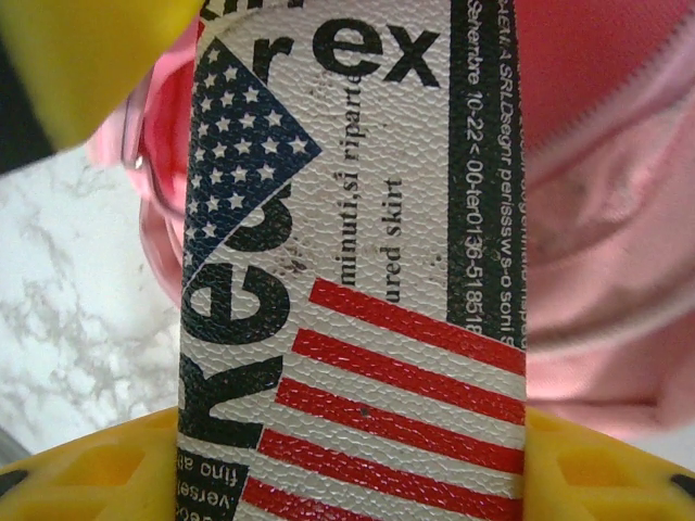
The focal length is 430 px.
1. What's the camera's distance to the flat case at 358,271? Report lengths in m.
0.064m from the camera.
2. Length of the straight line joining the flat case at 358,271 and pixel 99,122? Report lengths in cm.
I get 4.6cm.
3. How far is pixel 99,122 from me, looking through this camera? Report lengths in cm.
Depth: 6.5cm.
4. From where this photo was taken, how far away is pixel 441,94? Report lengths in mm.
Around 68mm.
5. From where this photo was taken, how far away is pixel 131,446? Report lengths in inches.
2.8in.
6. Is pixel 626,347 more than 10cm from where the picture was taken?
yes
